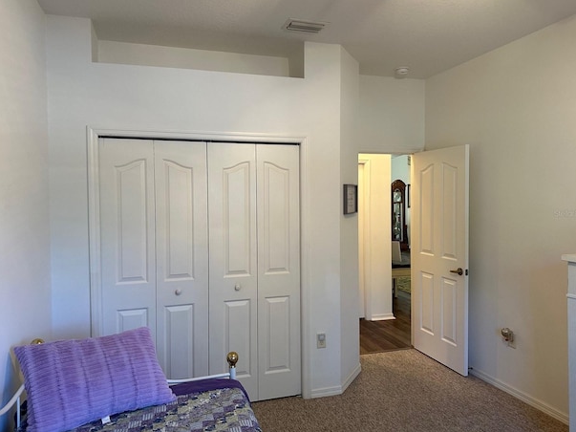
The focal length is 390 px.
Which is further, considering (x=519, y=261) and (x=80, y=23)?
(x=519, y=261)

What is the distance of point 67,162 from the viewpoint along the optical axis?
8.45 ft

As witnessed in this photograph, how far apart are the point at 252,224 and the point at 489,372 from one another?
92.6 inches

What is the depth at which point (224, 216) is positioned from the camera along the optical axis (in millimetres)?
2945

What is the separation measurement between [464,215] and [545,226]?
2.10ft

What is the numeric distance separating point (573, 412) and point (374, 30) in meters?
2.64

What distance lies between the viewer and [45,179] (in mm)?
2466

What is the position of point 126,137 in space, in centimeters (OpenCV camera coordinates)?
(-111, -54, 271)

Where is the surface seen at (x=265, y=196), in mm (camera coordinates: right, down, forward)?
(-176, -151, 3021)

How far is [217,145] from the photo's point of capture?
2.90 meters

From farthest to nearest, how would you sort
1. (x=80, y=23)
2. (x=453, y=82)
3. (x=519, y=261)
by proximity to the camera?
(x=453, y=82) → (x=519, y=261) → (x=80, y=23)

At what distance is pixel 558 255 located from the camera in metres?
2.75

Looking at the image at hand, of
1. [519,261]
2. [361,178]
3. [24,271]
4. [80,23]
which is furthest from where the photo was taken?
[361,178]

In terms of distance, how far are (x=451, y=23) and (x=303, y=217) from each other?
1701 mm

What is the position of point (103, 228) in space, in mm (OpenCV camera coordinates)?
(-1260, 88, 2685)

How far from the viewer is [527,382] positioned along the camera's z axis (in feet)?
9.83

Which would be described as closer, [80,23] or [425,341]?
[80,23]

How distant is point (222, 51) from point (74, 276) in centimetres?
203

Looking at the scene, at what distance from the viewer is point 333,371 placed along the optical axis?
10.4 feet

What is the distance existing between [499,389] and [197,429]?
2.67 m

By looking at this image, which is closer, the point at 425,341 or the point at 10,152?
the point at 10,152

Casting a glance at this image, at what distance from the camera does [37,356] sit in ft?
5.57

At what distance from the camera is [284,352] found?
10.2 feet
